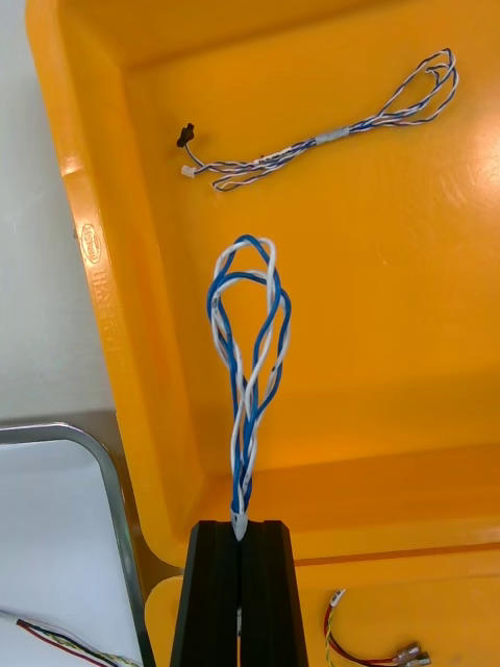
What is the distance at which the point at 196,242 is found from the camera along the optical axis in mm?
259

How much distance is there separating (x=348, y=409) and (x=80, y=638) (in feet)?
0.903

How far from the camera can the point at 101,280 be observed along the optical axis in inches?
7.96

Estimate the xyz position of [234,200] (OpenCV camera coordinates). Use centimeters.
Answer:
(-0.4, -8.1, 25.2)

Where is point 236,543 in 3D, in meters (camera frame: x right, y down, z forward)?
(-0.001, 0.049, 0.095)

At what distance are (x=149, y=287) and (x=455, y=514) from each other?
207 millimetres

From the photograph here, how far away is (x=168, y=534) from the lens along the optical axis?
0.220 metres

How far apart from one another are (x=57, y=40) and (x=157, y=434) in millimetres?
198

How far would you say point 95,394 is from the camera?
0.286m

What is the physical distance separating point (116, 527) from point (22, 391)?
0.380 ft

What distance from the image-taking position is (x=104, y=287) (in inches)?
7.97

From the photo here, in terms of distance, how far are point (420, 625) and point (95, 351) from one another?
29.4 cm

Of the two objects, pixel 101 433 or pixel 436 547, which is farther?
pixel 101 433

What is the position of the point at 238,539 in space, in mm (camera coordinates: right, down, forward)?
(-1, 49, 96)

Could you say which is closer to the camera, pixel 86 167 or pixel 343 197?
pixel 86 167

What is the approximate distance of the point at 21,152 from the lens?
0.264 meters

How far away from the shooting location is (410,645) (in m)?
0.283

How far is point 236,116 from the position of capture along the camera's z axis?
0.803 ft

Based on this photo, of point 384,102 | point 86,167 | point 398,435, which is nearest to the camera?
point 86,167

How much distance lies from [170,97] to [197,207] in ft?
0.221

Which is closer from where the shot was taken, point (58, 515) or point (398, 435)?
point (398, 435)

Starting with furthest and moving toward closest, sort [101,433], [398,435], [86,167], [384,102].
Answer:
1. [101,433]
2. [398,435]
3. [384,102]
4. [86,167]

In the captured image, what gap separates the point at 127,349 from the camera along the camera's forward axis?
20.6cm
